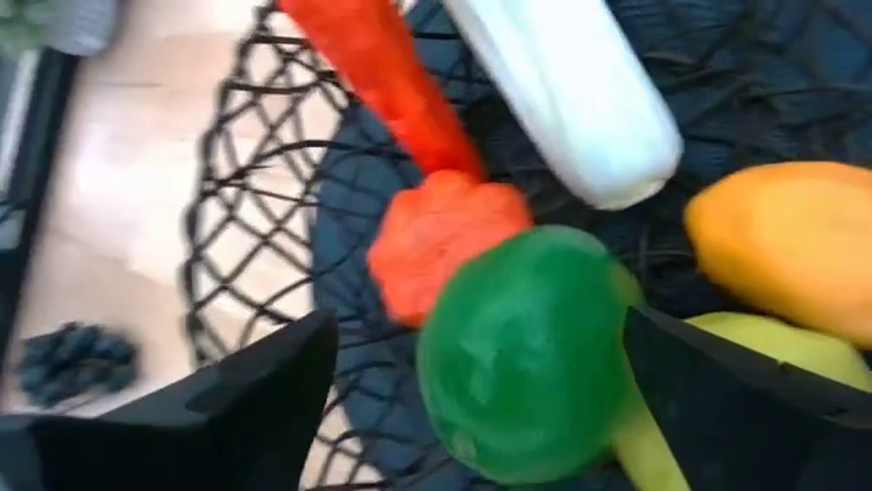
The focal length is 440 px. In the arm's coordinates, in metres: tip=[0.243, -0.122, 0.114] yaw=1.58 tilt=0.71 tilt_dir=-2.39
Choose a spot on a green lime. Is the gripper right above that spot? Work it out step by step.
Green lime: at (525, 347)
Going straight down, the gripper lands at: (492, 321)
Gap right in the image ~ 0.008 m
Gap up in the image ~ -0.006 m
Image right, in the arm's axes = (cos(yaw), sin(yaw)) = (cos(1.58), sin(1.58)) = (-0.009, 1.000)
Image up, in the arm's axes = (-sin(yaw), cos(yaw)) = (-1.000, -0.009)
Move = gap right * image right + gap up * image up = 0.008 * (-0.009, 1.000) + (-0.006) * (-1.000, -0.009) = (0.006, 0.008) m
Target = tip + move = (0.243, -0.122) + (0.006, 0.008) = (0.249, -0.114) m
Distance to move = sqrt(0.006**2 + 0.008**2) = 0.010 m
Lined up (within 0.02 m)? 0.010 < 0.02, so yes
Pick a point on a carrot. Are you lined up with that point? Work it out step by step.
Carrot: at (388, 74)
Going straight down, the gripper lands at: (492, 321)
Gap right in the image ~ -0.056 m
Gap up in the image ~ 0.099 m
Image right, in the arm's axes = (cos(yaw), sin(yaw)) = (cos(1.58), sin(1.58)) = (-0.009, 1.000)
Image up, in the arm's axes = (-sin(yaw), cos(yaw)) = (-1.000, -0.009)
Move = gap right * image right + gap up * image up = -0.056 * (-0.009, 1.000) + 0.099 * (-1.000, -0.009) = (-0.098, -0.057) m
Target = tip + move = (0.243, -0.122) + (-0.098, -0.057) = (0.145, -0.179) m
Distance to move = sqrt((-0.098)**2 + (-0.057)**2) = 0.113 m
Lined up (within 0.02 m)? 0.113 >= 0.02, so no
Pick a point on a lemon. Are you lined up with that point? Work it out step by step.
Lemon: at (784, 232)
Going straight down, the gripper lands at: (492, 321)
Gap right in the image ~ 0.072 m
Gap up in the image ~ 0.026 m
Image right, in the arm's axes = (cos(yaw), sin(yaw)) = (cos(1.58), sin(1.58)) = (-0.009, 1.000)
Image up, in the arm's axes = (-sin(yaw), cos(yaw)) = (-1.000, -0.009)
Move = gap right * image right + gap up * image up = 0.072 * (-0.009, 1.000) + 0.026 * (-1.000, -0.009) = (-0.027, 0.072) m
Target = tip + move = (0.243, -0.122) + (-0.027, 0.072) = (0.216, -0.050) m
Distance to move = sqrt((-0.027)**2 + 0.072**2) = 0.077 m
Lined up (within 0.02 m)? 0.077 >= 0.02, so no
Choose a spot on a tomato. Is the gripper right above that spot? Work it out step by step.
Tomato: at (436, 237)
Going straight down, the gripper lands at: (492, 321)
Gap right in the image ~ -0.044 m
Gap up in the image ~ 0.032 m
Image right, in the arm's axes = (cos(yaw), sin(yaw)) = (cos(1.58), sin(1.58)) = (-0.009, 1.000)
Image up, in the arm's axes = (-sin(yaw), cos(yaw)) = (-1.000, -0.009)
Move = gap right * image right + gap up * image up = -0.044 * (-0.009, 1.000) + 0.032 * (-1.000, -0.009) = (-0.032, -0.044) m
Target = tip + move = (0.243, -0.122) + (-0.032, -0.044) = (0.211, -0.166) m
Distance to move = sqrt((-0.032)**2 + (-0.044)**2) = 0.054 m
Lined up (within 0.02 m)? 0.054 >= 0.02, so no
